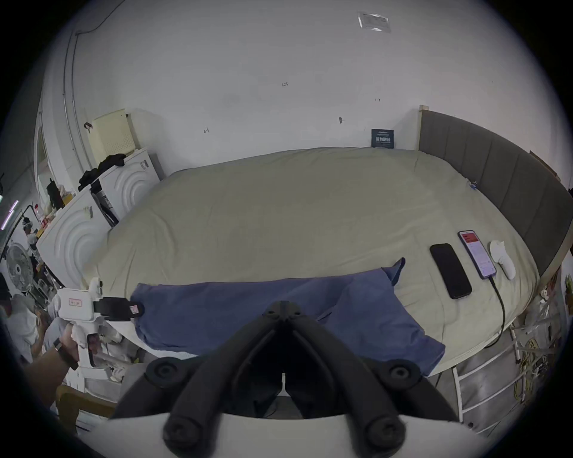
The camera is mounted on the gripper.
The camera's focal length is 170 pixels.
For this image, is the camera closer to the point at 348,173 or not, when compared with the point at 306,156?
yep
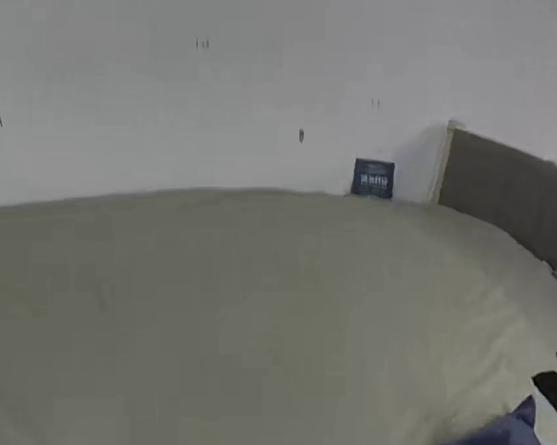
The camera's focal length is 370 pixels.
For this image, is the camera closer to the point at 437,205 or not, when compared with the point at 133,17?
nope
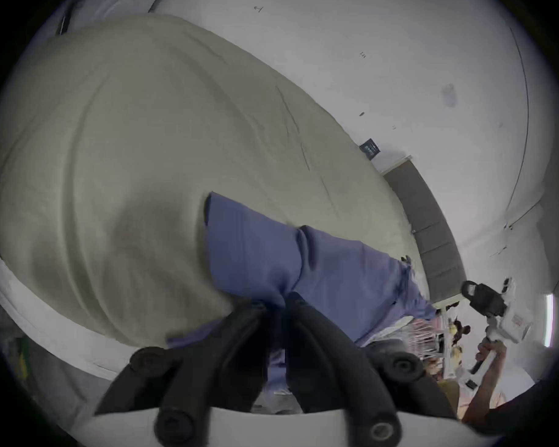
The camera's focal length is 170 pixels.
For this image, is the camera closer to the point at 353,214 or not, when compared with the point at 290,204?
nope
